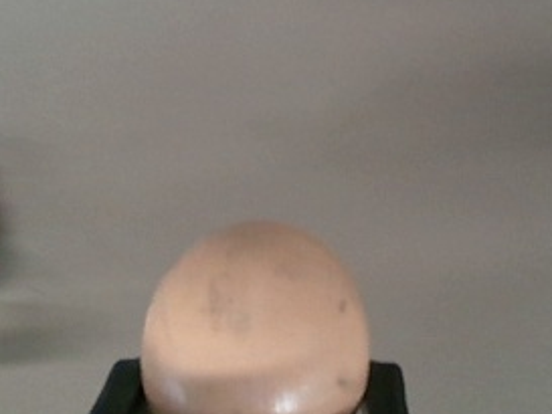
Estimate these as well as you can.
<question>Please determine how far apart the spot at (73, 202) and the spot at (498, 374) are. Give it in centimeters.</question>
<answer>Best guess: 28.4 centimetres.</answer>
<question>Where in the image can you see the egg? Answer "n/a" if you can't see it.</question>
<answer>(255, 352)</answer>
